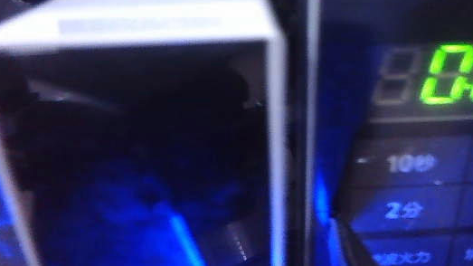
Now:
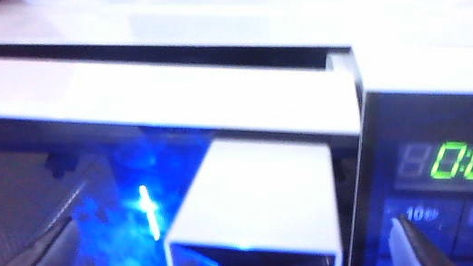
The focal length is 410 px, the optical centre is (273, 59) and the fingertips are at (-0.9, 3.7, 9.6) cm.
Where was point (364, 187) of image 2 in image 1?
[321, 123]
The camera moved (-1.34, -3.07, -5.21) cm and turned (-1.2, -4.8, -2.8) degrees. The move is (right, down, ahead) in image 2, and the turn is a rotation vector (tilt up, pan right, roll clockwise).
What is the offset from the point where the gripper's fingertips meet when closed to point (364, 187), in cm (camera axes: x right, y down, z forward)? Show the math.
Same point in image 1: (321, 123)
Lens distortion: small
Without the rotation = (321, 123) rotated by (1.2, 4.8, 2.8) degrees = (353, 118)
Parallax in y = 118 - 187 = -69 px
Pixels from centre = 118 - 59 = 59 px
Depth = (focal length × move down - pixels from centre × move ahead) / parallax = (410 × (-3.07) - 59 × (-5.21)) / (-69) = (-1258.7 - (-307.39)) / (-69) = -951.31 / (-69) = 13.8 cm
Right of the camera = (x - centre x) × depth / focal length = (364 - 273) × 13.8 / 410 = 3.1 cm
Down from the camera = (y - centre y) × depth / focal length = (187 - 59) × 13.8 / 410 = 4.3 cm
Offset = (right, down, depth) - fingertips = (3.1, 4.3, 13.8) - (-0.9, 3.7, 9.6) = (4.0, 0.6, 4.2) cm
Is that point where the fingertips would close? no
